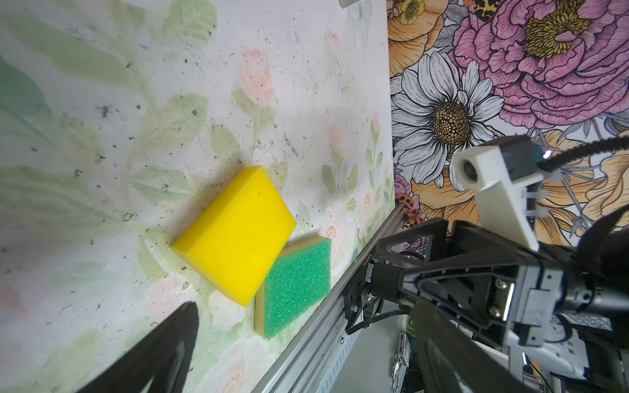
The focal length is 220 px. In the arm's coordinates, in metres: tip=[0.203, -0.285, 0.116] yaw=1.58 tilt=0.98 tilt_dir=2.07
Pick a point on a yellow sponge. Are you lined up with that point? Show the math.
Yellow sponge: at (232, 243)
Where the gripper would land if lowered straight down: (204, 265)
Error right in the image ≈ 0.022 m
Error up in the image ≈ 0.009 m
Image right, in the arm's axes = (cos(yaw), sin(yaw)) = (cos(1.58), sin(1.58)) = (-0.009, 1.000)
Image up, in the arm's axes = (-sin(yaw), cos(yaw)) = (-1.000, -0.009)
Move = error right × image right + error up × image up = 0.022 × (-0.009, 1.000) + 0.009 × (-1.000, -0.009) = (-0.009, 0.022) m
Goal = tip + move = (0.203, -0.285) + (-0.009, 0.022) = (0.194, -0.263) m
Distance to move = √((-0.009)² + 0.022²) = 0.024 m
Lined up (within 0.02 m)? 0.024 ≥ 0.02, so no
